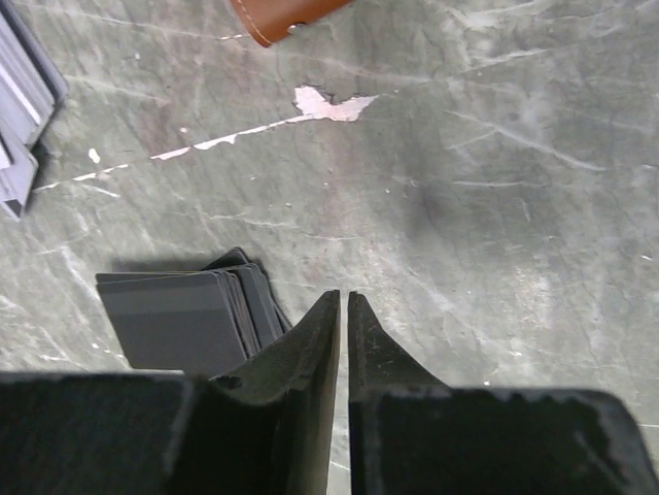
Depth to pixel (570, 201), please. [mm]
147 mm
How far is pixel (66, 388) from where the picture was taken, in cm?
3.5 cm
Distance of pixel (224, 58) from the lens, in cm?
18.3 cm
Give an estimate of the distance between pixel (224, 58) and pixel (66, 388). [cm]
17.3 cm
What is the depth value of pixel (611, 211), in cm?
14.3 cm
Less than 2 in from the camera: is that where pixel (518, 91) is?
nope
